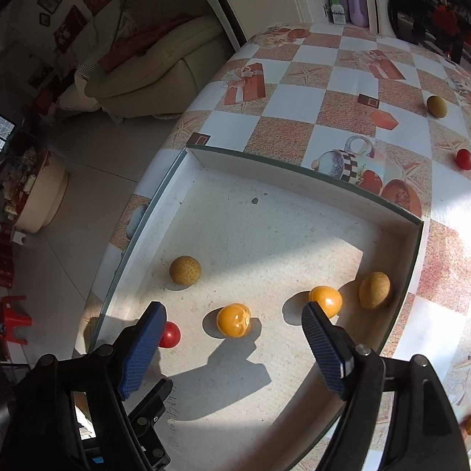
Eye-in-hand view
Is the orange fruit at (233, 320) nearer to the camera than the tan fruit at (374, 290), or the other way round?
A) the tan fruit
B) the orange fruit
A)
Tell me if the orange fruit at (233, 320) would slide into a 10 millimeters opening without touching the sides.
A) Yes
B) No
B)
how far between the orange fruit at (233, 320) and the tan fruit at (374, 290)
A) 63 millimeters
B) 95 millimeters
B)
